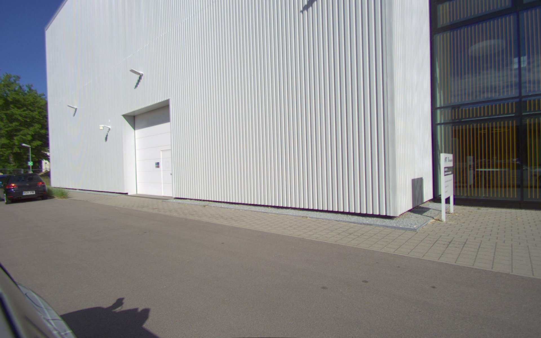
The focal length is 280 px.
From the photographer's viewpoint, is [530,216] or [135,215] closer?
[530,216]

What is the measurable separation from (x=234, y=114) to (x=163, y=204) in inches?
178

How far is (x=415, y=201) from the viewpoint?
7208 mm

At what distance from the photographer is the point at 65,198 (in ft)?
50.1

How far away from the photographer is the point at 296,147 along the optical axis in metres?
7.92

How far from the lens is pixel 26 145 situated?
36.7 metres

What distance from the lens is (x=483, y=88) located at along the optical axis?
822cm

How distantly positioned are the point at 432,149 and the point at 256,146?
5631 mm

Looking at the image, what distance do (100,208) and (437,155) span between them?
12.2 meters

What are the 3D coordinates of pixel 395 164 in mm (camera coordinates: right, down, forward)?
(2856, -73, 6224)

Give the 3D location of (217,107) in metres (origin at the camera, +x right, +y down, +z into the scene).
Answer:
(-1.78, -2.13, 10.17)

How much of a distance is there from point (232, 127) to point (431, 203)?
6.72m

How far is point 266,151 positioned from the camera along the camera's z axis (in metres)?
8.67

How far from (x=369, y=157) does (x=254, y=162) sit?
3.69 meters

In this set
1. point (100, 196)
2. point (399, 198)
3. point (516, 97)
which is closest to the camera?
point (399, 198)

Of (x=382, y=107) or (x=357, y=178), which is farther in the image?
(x=357, y=178)

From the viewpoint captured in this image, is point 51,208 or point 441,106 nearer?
point 441,106

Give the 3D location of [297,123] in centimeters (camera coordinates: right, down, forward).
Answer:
(89, -123, 789)

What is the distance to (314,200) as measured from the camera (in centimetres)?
762

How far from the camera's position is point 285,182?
821 centimetres

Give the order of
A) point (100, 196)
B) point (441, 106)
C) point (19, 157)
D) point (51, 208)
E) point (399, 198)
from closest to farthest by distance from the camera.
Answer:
point (399, 198), point (441, 106), point (51, 208), point (100, 196), point (19, 157)

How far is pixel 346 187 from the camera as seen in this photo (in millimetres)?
6972

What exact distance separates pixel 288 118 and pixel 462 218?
4.89 m
